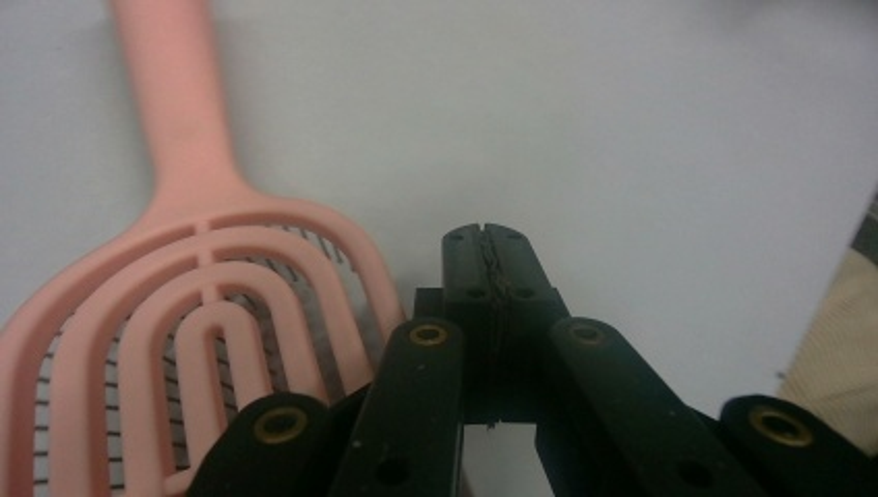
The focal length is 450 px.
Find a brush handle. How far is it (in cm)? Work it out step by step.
Pixel: (166, 27)
Edge pixels: (139, 102), (220, 86)
Span in the image = sqrt((220 - 139)^2 + (102 - 86)^2) = 83 px
Real span: about 2.1 cm
Distance from the camera = focal length * real span / span in the image = 450 * 2.1 / 83 = 11.4 cm
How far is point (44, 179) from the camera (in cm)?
13.4
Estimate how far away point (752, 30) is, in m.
0.21
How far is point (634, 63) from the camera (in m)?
0.19
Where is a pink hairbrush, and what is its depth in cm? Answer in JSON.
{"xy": [162, 315], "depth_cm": 7.6}
